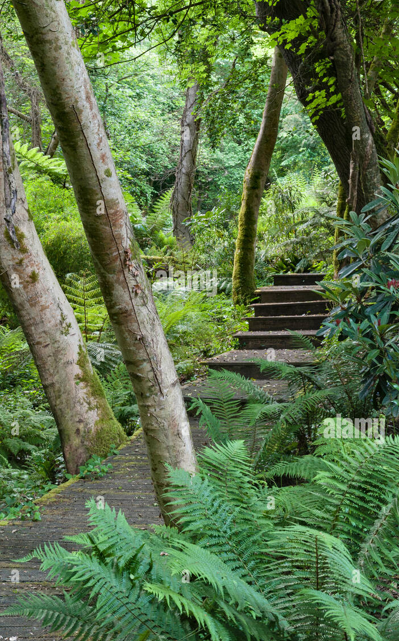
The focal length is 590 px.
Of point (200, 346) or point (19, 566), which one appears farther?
point (200, 346)

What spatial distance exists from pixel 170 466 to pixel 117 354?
15.3 ft

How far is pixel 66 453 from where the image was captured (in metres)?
5.22

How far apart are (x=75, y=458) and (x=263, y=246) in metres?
8.99

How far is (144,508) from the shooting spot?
13.7ft

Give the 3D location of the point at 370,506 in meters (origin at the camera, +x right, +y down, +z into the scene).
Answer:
(0.67, 0.73, 2.36)

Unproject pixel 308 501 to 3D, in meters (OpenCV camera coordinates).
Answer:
(0.48, 0.80, 2.67)

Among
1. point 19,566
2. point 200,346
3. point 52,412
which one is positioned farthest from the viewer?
point 200,346

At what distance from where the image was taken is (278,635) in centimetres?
195

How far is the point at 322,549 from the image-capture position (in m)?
1.86

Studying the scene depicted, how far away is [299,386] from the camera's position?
4985mm

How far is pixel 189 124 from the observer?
14.0 meters

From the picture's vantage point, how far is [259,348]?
831cm

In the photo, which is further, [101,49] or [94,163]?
[101,49]

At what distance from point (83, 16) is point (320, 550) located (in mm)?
5376

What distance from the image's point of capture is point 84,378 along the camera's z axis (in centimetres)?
524

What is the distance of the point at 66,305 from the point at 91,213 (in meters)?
2.49

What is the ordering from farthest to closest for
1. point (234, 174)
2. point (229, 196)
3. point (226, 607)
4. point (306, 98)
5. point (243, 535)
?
1. point (234, 174)
2. point (229, 196)
3. point (306, 98)
4. point (243, 535)
5. point (226, 607)

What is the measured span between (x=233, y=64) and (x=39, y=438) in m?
5.67

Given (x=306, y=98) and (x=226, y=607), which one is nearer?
(x=226, y=607)

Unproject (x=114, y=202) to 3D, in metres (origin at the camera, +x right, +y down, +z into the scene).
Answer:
(-0.42, -0.58, 2.91)

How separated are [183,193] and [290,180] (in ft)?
10.7

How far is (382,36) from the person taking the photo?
636 centimetres
